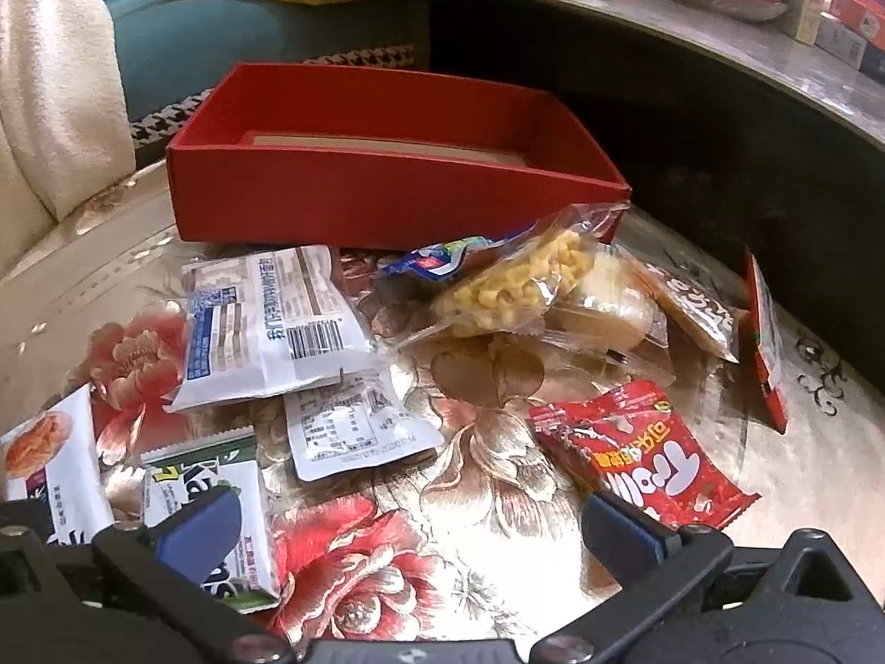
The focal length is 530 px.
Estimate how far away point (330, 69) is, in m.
0.392
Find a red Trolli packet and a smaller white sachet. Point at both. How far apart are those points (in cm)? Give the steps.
Red Trolli packet: at (640, 467), depth ≈ 22.5 cm
Smaller white sachet: at (358, 431), depth ≈ 24.1 cm
Difference in the image plane ≈ 13.2 cm
Depth difference = 24.1 − 22.5 = 1.6 cm
Straight-line distance = √(difference in the image plane² + depth difference²) = √(13.2² + 1.6²) = 13.3 cm
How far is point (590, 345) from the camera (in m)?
0.270
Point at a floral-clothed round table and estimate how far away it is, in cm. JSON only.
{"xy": [499, 445], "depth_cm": 25.6}
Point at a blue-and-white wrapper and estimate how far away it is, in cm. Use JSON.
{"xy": [266, 325], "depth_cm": 24.5}
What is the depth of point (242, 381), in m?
0.224
